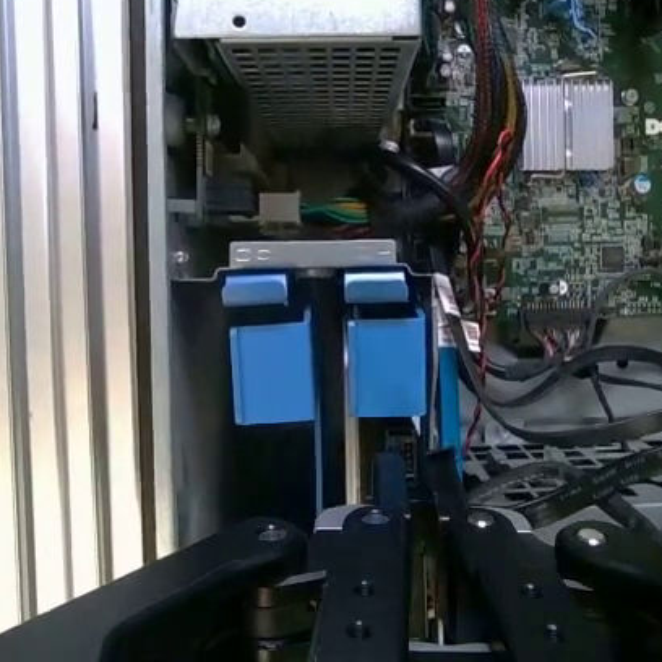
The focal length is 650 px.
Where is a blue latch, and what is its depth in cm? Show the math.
Location: (273, 380)
Opposite edges: (264, 274), (275, 423)
Size in pixels = sqrt((275 - 264)^2 + (423 - 274)^2) = 149 px
Actual size: about 3.9 cm
Distance = focal length * actual size / size in pixels = 650 * 3.9 / 149 = 17.0 cm
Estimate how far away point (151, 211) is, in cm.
15.7
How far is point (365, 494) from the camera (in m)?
0.18
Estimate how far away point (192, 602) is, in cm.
8.9
